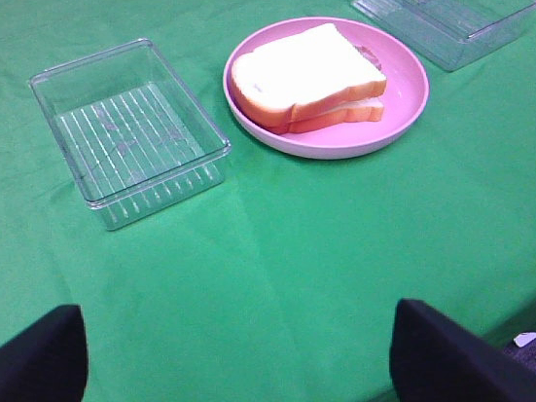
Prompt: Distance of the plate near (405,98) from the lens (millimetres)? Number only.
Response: 507

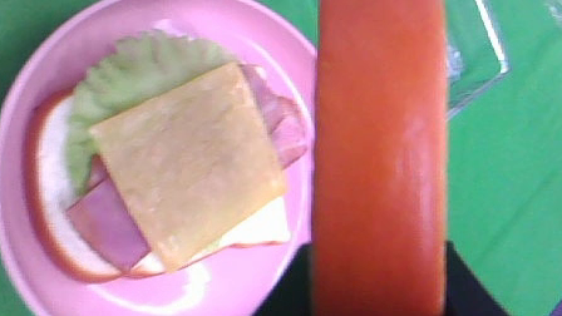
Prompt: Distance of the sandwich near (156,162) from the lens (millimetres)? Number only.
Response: 315

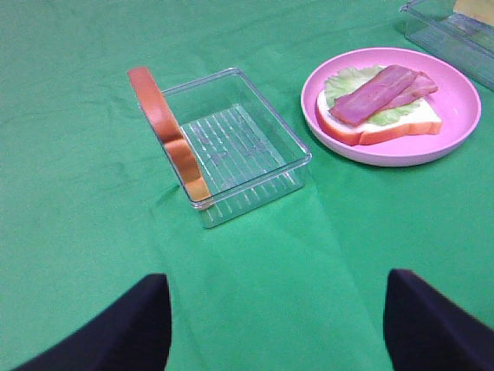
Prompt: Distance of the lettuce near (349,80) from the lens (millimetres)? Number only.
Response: 553

